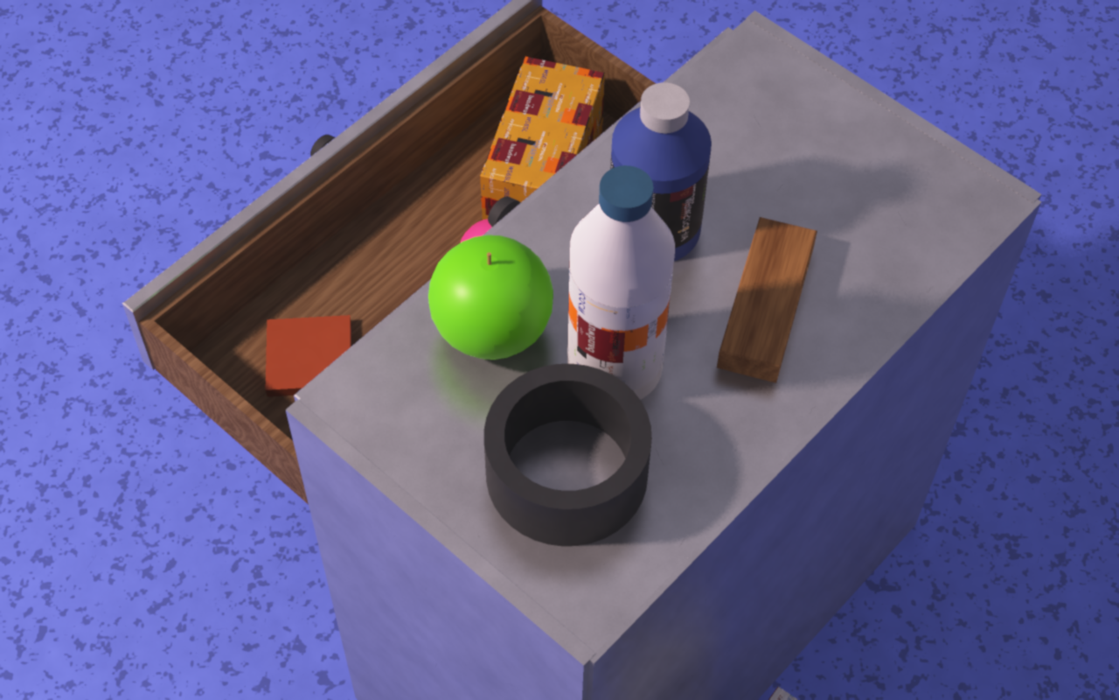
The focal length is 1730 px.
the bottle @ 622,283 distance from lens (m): 0.99
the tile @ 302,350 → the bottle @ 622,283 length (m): 0.41
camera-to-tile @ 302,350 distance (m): 1.33
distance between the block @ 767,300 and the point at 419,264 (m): 0.37
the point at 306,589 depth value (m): 1.56
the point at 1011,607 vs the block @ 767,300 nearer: block @ 767,300
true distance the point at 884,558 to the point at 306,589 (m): 0.52
